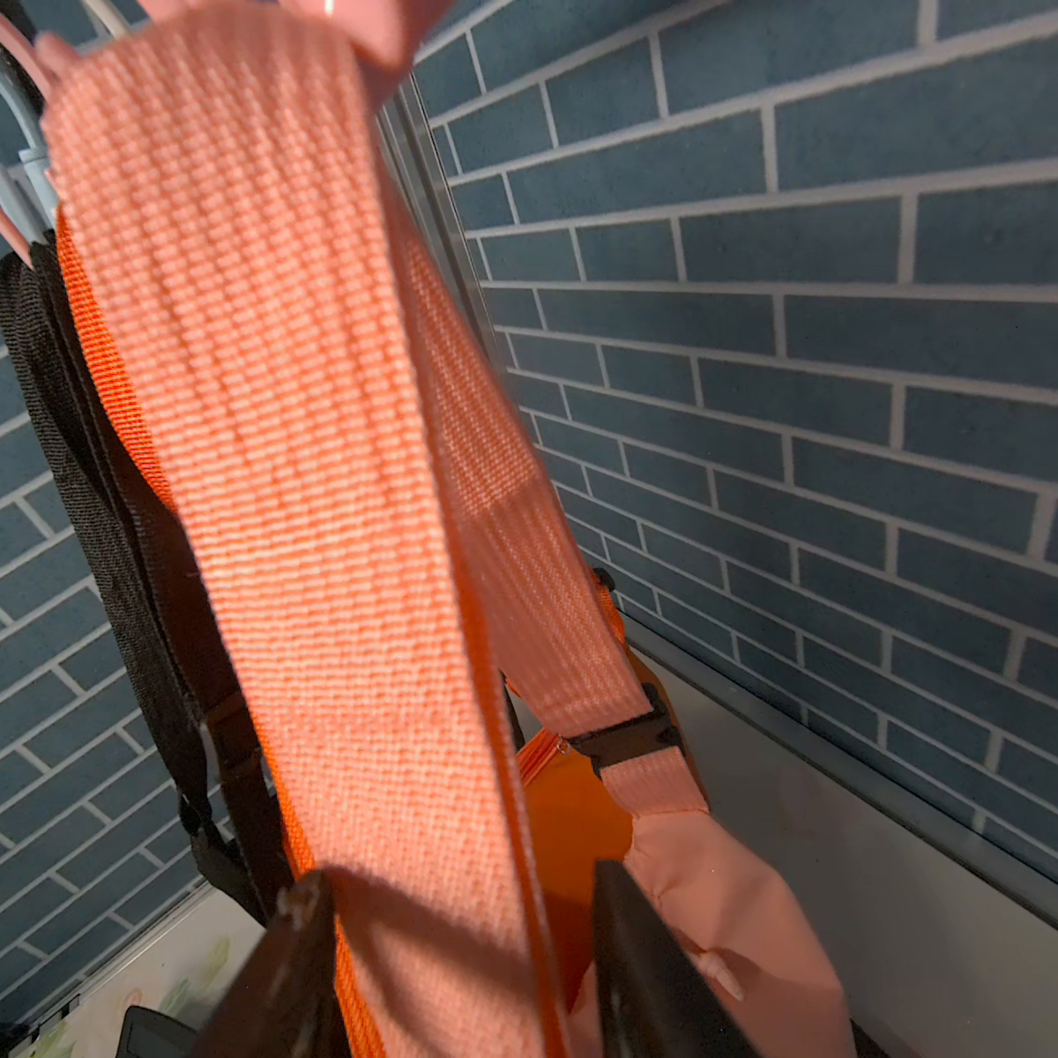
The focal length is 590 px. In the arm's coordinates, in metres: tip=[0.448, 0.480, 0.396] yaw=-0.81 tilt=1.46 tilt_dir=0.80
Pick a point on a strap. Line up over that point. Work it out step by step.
Strap: at (305, 458)
Spot straight below the gripper: (451, 887)
Gap right in the image: about 0.007 m (measured in the arm's xy plane; from this camera angle, the point appears left of the landing spot)
Gap up in the image: about 0.009 m
Image right, in the arm's axes = (cos(yaw), sin(yaw)) = (cos(-0.81), sin(-0.81)) = (0.689, -0.724)
Image up, in the arm's axes = (-sin(yaw), cos(yaw)) = (0.724, 0.689)
Move = gap right * image right + gap up * image up = 0.007 * (0.689, -0.724) + 0.009 * (0.724, 0.689) = (0.011, 0.001) m
New position = tip + move = (0.448, 0.480) + (0.011, 0.001) = (0.459, 0.481) m
Distance to move = sqrt(0.011^2 + 0.001^2) = 0.011 m
Lined up before moving (within 0.02 m)? 0.011 < 0.02, so yes
